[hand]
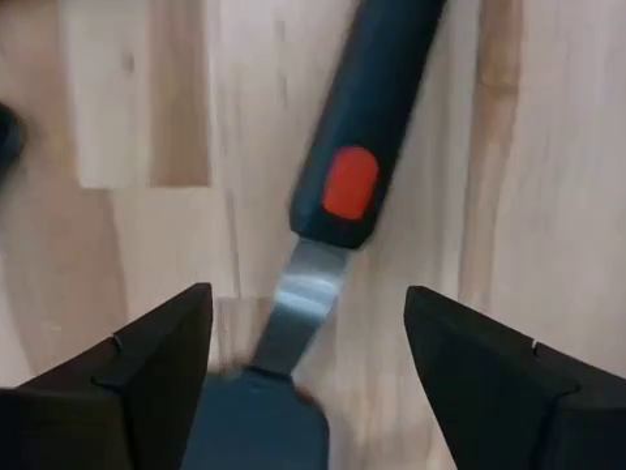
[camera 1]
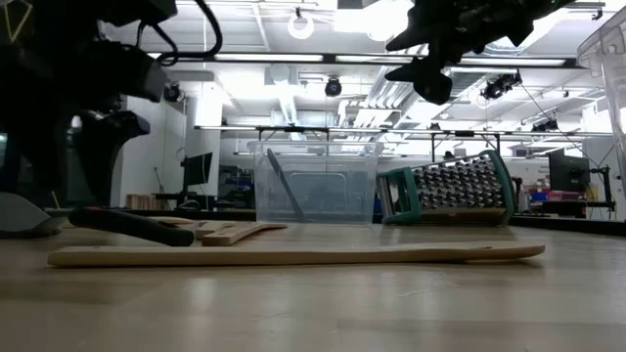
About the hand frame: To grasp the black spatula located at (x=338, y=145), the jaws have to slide right.
